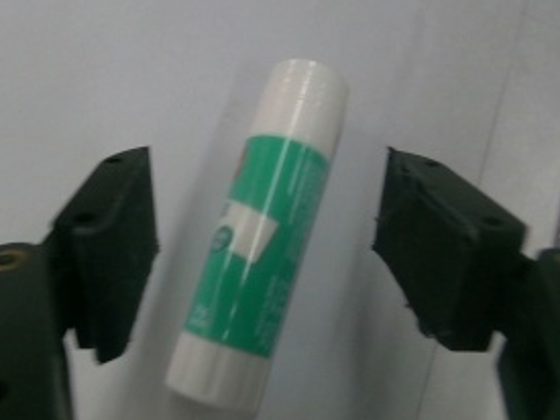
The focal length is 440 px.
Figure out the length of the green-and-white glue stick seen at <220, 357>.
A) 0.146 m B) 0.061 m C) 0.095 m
C
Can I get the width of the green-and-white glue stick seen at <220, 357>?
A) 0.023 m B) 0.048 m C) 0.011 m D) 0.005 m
A
